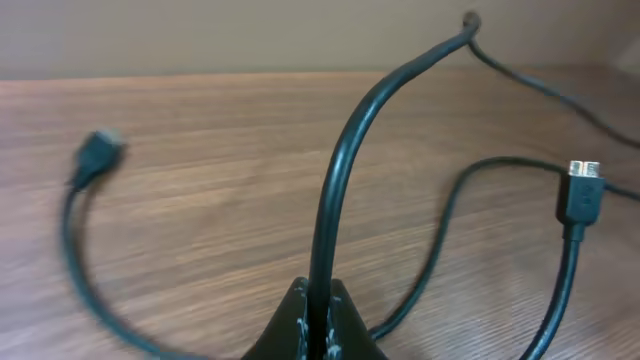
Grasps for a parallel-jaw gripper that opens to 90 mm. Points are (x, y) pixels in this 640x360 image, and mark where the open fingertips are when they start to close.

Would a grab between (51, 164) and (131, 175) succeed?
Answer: Yes

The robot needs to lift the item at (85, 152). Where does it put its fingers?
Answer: [[55, 156], [136, 170]]

